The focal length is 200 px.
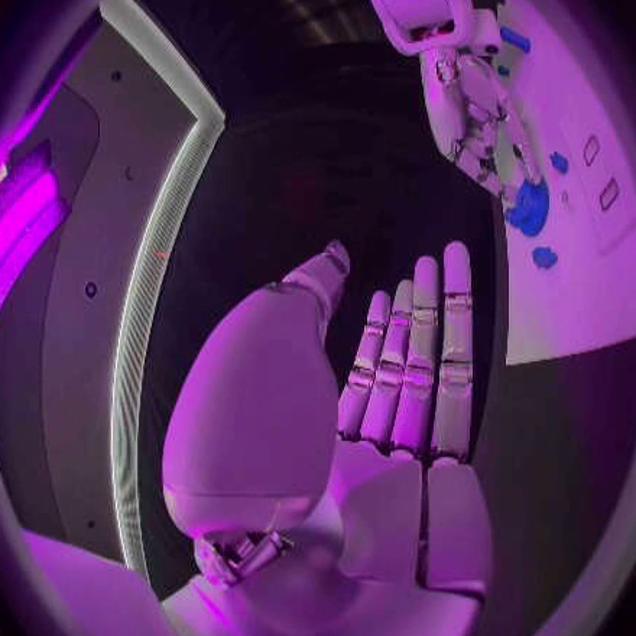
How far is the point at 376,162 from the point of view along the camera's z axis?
73.8cm

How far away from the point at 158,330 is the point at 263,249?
2.834ft

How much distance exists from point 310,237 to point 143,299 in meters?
1.188

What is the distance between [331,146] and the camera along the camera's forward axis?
84.2cm

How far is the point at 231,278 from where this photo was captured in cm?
86.0

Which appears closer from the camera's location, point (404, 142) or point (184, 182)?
point (404, 142)

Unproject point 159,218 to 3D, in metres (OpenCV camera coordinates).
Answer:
(-1.159, -0.590, 1.087)

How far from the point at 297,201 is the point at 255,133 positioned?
778 mm

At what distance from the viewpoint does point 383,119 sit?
779mm

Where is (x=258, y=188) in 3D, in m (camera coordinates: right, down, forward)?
(-0.324, -0.563, 0.946)

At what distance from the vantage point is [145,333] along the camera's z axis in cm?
100.7

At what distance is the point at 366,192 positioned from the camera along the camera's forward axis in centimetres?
72.3

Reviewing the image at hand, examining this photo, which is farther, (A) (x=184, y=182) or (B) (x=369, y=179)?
(A) (x=184, y=182)

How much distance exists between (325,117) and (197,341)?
121.1 centimetres

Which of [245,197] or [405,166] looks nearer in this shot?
[405,166]

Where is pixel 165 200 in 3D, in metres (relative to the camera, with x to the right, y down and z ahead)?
(-1.148, -0.720, 1.109)

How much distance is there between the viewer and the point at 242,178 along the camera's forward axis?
102.4 centimetres

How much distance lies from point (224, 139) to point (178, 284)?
1070 millimetres

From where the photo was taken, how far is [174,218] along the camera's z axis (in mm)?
1149

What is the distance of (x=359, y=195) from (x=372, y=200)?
57mm

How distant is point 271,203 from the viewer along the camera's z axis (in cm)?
88.3
